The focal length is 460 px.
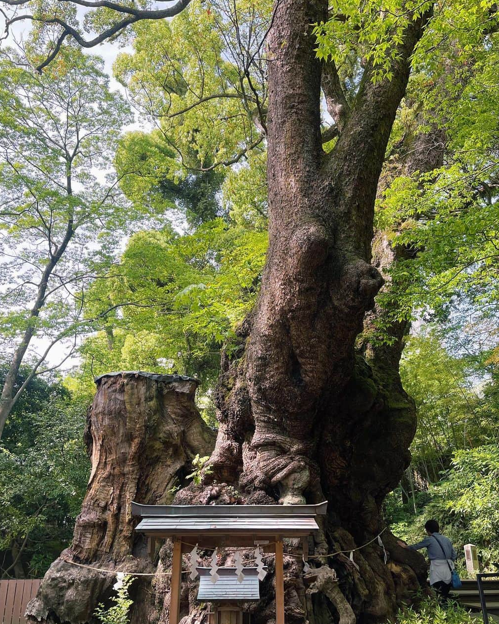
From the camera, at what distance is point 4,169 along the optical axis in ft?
43.4

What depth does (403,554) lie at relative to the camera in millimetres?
6432

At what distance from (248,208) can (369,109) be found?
730 centimetres

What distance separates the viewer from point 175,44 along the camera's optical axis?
10426mm

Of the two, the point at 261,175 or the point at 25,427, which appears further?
the point at 25,427

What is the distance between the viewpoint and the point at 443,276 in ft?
18.7

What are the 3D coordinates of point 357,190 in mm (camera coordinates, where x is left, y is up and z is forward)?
(-1272, 1438, 5417)

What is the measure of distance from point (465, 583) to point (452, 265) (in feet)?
19.4

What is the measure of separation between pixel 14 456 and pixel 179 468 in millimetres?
6248

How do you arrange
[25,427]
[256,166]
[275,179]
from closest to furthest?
1. [275,179]
2. [256,166]
3. [25,427]

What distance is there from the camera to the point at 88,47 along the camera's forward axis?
9116 millimetres

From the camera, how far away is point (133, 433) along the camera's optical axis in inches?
276

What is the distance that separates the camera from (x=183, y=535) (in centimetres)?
378

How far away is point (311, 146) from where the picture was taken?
5607 millimetres

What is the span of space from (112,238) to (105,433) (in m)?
8.68

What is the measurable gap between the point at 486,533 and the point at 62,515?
31.9 feet

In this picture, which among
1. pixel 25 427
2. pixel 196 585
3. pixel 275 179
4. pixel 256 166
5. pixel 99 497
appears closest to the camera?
pixel 196 585

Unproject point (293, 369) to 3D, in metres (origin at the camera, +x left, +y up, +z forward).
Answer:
(-0.51, -0.67, 5.32)

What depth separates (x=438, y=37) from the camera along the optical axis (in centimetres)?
595

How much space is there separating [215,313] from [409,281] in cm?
303

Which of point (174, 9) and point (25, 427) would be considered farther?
point (25, 427)

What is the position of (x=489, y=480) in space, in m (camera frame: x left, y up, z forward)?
(-5.05, -3.53, 9.75)
